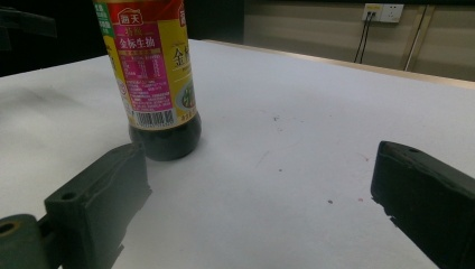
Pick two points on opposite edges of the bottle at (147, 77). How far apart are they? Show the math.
Real span ≈ 5.7 cm
Endpoints: (117, 82), (191, 72)
Span in pixels = √((191 − 117)² + (82 − 72)²) = 75 px
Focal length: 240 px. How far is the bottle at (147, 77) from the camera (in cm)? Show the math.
Distance from the camera = focal length × real span ÷ span in pixels = 240 × 5.7 ÷ 75 = 18.2 cm
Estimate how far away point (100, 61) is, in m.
0.53
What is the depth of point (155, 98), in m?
0.18
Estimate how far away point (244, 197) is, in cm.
18.5
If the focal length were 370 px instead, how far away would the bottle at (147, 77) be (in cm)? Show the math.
Distance from the camera = focal length × real span ÷ span in pixels = 370 × 5.7 ÷ 75 = 28.1 cm
